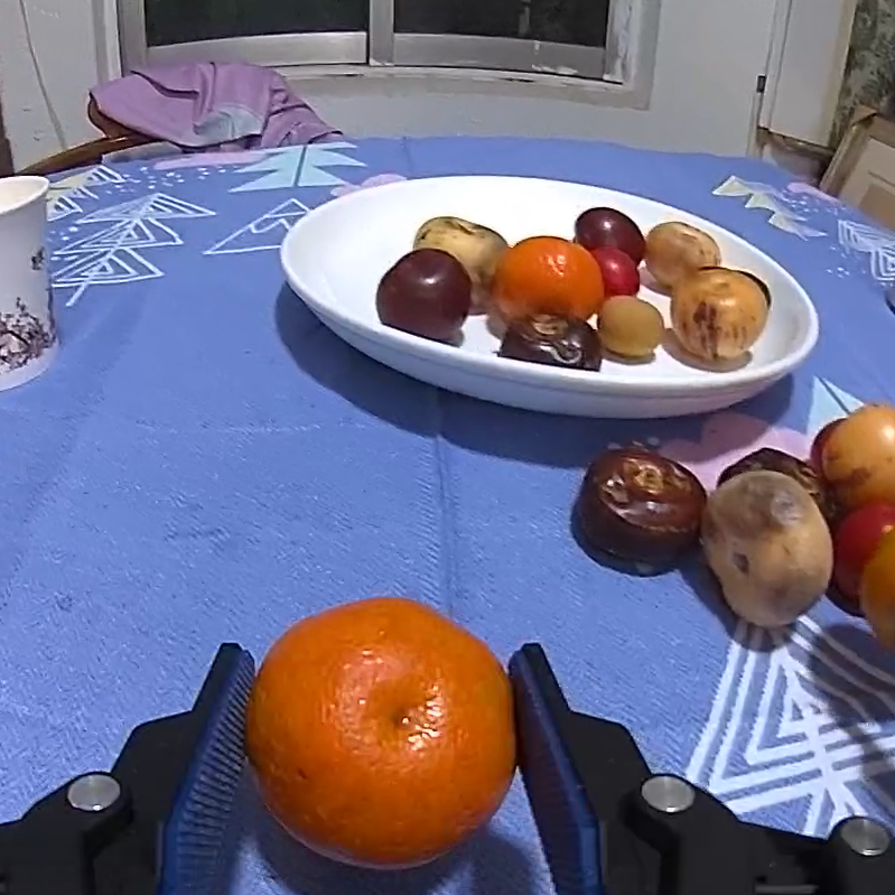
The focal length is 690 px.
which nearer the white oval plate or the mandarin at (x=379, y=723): the mandarin
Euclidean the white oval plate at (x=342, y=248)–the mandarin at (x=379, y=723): 292 millimeters
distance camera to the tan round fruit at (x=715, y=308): 255 millimeters
